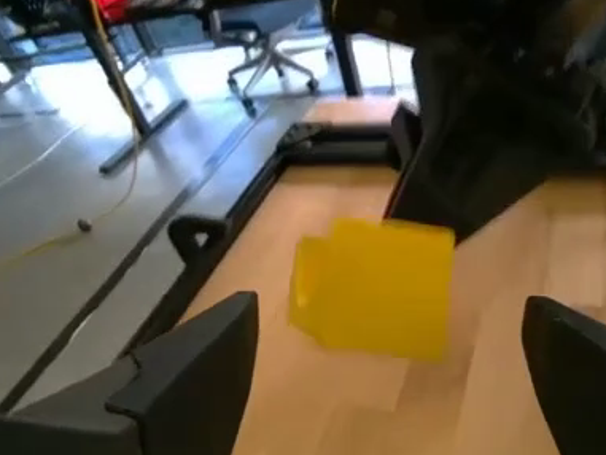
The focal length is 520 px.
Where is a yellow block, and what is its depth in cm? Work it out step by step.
Pixel: (374, 271)
Edge pixels: (366, 350), (375, 223)
Span in the image = √((375 − 366)² + (350 − 223)²) = 127 px
Real span ≈ 3.1 cm
Distance from the camera = focal length × real span / span in the image = 520 × 3.1 / 127 = 12.7 cm
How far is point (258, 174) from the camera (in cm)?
67.4
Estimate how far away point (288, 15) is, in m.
2.849
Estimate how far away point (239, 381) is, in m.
0.091
